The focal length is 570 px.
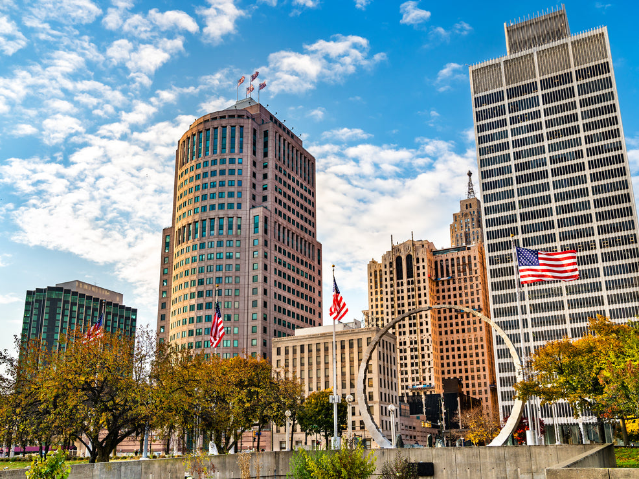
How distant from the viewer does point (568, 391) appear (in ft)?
181

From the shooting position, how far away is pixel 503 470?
35472 millimetres

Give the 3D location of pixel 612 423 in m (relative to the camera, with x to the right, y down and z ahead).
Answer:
(35.39, 22.24, 68.76)

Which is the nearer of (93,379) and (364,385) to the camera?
(93,379)

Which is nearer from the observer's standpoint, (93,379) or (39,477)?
(39,477)

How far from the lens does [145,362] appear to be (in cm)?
4860

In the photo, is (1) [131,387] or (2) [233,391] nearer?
(1) [131,387]

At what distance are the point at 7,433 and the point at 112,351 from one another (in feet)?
30.1

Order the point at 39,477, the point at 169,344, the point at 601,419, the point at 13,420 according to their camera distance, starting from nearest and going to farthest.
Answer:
the point at 39,477
the point at 13,420
the point at 169,344
the point at 601,419

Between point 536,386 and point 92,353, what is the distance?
139 ft

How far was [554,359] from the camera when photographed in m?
57.4

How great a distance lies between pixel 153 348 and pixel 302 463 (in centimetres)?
2926

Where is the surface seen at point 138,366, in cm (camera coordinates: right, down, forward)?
(-1473, 1034, 4648)

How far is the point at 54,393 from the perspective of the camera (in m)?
39.7

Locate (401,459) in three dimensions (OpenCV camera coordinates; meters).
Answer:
(5.11, 13.68, 35.50)

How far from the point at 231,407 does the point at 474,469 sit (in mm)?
26601

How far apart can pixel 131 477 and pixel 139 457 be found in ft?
116

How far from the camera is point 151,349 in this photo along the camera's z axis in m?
50.4

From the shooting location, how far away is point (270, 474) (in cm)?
3617

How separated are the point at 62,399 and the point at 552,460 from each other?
109 ft

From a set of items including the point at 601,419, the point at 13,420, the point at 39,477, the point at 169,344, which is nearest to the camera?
the point at 39,477

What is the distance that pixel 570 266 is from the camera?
49.8m

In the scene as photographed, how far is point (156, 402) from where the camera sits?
4328cm
